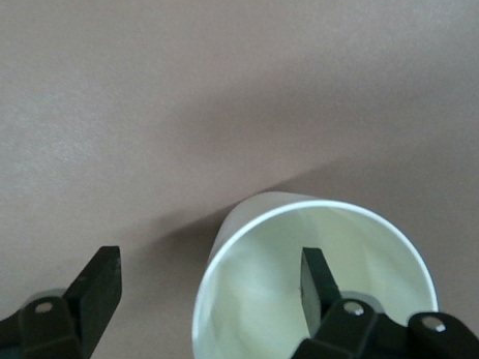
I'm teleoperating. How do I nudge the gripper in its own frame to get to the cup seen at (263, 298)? 1.0 in to the right, 1.1 in down, 1.4 in forward
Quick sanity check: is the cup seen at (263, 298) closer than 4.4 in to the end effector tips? Yep
